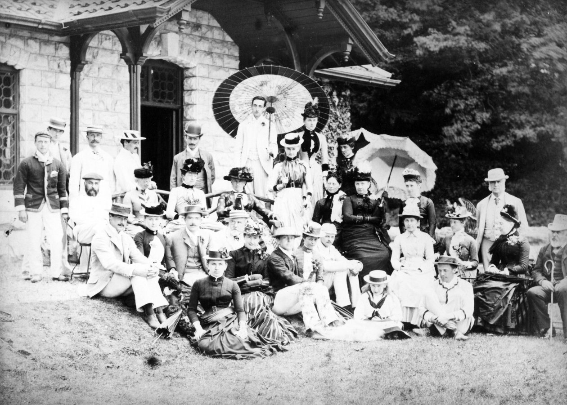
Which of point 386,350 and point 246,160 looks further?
point 246,160

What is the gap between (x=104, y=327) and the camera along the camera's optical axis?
7188 mm

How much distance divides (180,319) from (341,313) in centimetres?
171

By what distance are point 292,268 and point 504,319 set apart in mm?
2365

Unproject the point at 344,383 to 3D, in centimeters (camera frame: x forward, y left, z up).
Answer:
(766, -60, -180)

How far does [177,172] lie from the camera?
29.3ft

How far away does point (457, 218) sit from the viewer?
29.4ft

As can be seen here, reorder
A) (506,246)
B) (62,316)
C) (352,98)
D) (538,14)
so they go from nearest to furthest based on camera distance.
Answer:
(62,316) < (506,246) < (538,14) < (352,98)

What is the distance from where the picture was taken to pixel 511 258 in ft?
28.1

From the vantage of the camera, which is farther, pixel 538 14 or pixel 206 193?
pixel 538 14

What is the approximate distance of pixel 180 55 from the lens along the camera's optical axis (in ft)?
34.4

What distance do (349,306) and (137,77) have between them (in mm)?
3554

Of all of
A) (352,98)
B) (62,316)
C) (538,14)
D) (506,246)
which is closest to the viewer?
(62,316)

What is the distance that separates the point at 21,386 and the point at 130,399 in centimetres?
97

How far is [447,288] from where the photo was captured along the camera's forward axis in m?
8.16

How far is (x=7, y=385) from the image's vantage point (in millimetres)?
6883

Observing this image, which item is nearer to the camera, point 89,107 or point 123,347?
point 123,347

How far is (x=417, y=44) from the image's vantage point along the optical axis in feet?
39.1

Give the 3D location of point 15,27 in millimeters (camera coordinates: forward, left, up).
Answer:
(8352, 2901, 1895)

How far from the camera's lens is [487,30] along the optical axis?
1117 cm

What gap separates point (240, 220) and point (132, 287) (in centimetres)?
139

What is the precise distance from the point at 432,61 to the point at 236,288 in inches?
263

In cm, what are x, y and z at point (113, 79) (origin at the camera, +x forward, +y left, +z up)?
(989, 218, 158)
